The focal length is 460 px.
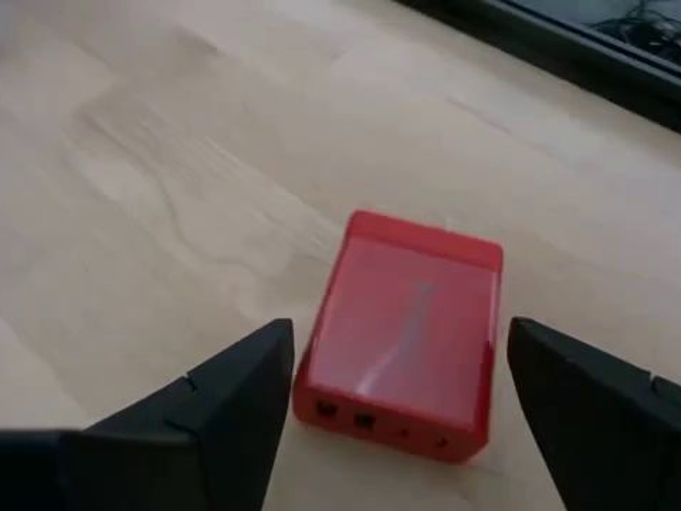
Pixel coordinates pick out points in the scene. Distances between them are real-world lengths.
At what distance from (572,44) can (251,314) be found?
207 mm

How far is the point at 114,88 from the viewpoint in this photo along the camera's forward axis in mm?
203

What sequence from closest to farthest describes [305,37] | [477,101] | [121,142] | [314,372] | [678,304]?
1. [314,372]
2. [678,304]
3. [121,142]
4. [477,101]
5. [305,37]

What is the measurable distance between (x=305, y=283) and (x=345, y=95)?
10.5 cm

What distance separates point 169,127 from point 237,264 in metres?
0.08

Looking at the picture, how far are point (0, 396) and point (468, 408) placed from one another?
11.8 cm

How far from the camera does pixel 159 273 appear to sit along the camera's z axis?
14.7cm

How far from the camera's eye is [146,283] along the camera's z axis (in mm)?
144

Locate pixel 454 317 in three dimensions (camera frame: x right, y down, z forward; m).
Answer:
(0.028, 0.015, 0.112)

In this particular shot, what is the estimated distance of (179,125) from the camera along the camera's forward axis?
19.1cm

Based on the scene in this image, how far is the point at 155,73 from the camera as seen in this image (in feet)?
0.70

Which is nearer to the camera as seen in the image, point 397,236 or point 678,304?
point 397,236

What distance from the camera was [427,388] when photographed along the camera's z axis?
10.1 centimetres

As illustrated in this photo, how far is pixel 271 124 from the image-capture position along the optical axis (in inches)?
7.68

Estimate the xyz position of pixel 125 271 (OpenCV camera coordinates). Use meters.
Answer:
(-0.068, 0.005, 0.146)

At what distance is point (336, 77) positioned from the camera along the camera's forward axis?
220 mm

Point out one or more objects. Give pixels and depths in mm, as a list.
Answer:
- red block (399, 334): 109 mm

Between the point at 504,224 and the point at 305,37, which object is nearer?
the point at 504,224
